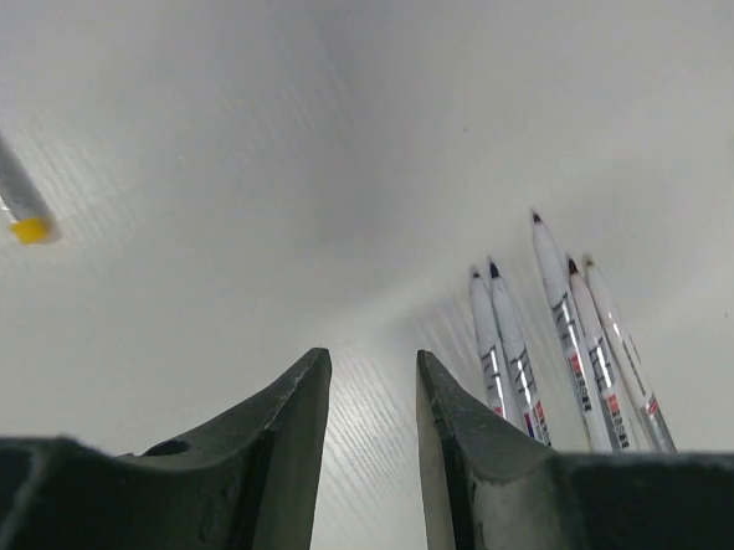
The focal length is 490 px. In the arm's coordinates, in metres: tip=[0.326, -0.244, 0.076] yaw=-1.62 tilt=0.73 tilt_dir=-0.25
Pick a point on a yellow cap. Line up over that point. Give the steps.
Yellow cap: at (30, 230)
Going straight down, the gripper lands at: (372, 322)
Error right in the image ~ -0.130 m
Error up in the image ~ 0.041 m
Image right, in the arm's axes = (cos(yaw), sin(yaw)) = (cos(-1.62), sin(-1.62)) = (-0.049, -0.999)
Image up, in the arm's axes = (-sin(yaw), cos(yaw)) = (0.999, -0.049)
Move = error right * image right + error up * image up = -0.130 * (-0.049, -0.999) + 0.041 * (0.999, -0.049) = (0.047, 0.128) m
Target = tip + move = (0.326, -0.244) + (0.047, 0.128) = (0.373, -0.116) m
Distance to move = sqrt(0.047**2 + 0.128**2) = 0.136 m
Lined up before moving (within 0.02 m)? 0.136 >= 0.02, so no
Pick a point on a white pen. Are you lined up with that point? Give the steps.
White pen: at (640, 390)
Going straight down, the gripper lands at: (372, 322)
Error right in the image ~ 0.128 m
Error up in the image ~ -0.036 m
Image right, in the arm's axes = (cos(yaw), sin(yaw)) = (cos(-1.62), sin(-1.62)) = (-0.049, -0.999)
Image up, in the arm's axes = (-sin(yaw), cos(yaw)) = (0.999, -0.049)
Move = error right * image right + error up * image up = 0.128 * (-0.049, -0.999) + (-0.036) * (0.999, -0.049) = (-0.042, -0.126) m
Target = tip + move = (0.326, -0.244) + (-0.042, -0.126) = (0.284, -0.370) m
Distance to move = sqrt((-0.042)**2 + (-0.126)**2) = 0.133 m
Lined up (within 0.02 m)? 0.133 >= 0.02, so no
